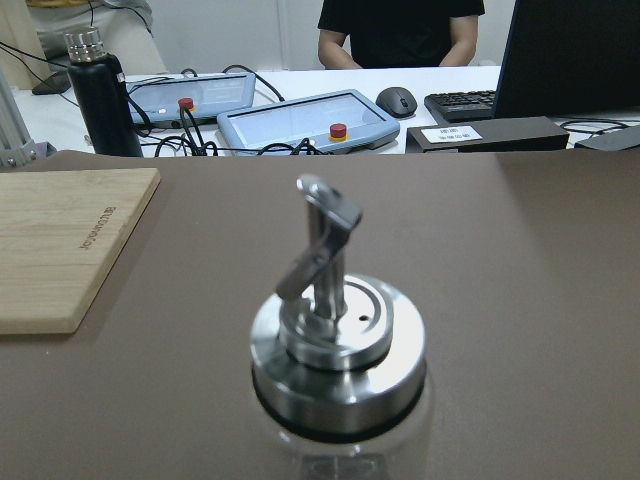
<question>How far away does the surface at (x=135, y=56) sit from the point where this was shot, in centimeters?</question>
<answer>136.9 cm.</answer>
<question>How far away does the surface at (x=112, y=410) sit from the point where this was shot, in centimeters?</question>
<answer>30.0 cm.</answer>
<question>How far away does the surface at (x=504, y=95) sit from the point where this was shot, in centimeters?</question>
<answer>56.8 cm.</answer>
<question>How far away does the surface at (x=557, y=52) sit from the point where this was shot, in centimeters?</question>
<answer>54.4 cm.</answer>
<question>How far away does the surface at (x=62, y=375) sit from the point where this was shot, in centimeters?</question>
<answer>32.2 cm.</answer>
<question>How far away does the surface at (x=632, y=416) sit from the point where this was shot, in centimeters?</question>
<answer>28.4 cm.</answer>
